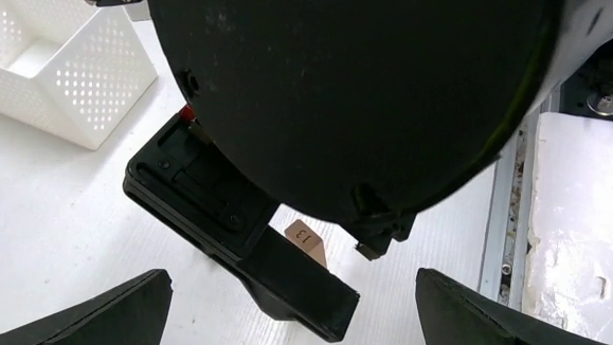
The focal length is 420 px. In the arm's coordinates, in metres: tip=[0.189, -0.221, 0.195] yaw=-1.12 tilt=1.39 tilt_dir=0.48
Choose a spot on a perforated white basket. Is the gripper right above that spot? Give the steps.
Perforated white basket: at (59, 64)
Spot straight below the gripper: (289, 278)
Error right in the image ≈ -0.222 m
Error up in the image ≈ 0.246 m
Image right, in the arm's axes = (cos(yaw), sin(yaw)) = (cos(-1.12), sin(-1.12)) = (0.436, -0.900)
Image up, in the arm's axes = (-sin(yaw), cos(yaw)) = (0.900, 0.436)
Move = error right × image right + error up × image up = -0.222 × (0.436, -0.900) + 0.246 × (0.900, 0.436) = (0.125, 0.307) m
Goal = tip + move = (0.189, -0.221) + (0.125, 0.307) = (0.314, 0.086) m
Distance to move = √(0.125² + 0.307²) = 0.331 m
Lined up (within 0.02 m)? 0.331 ≥ 0.02, so no
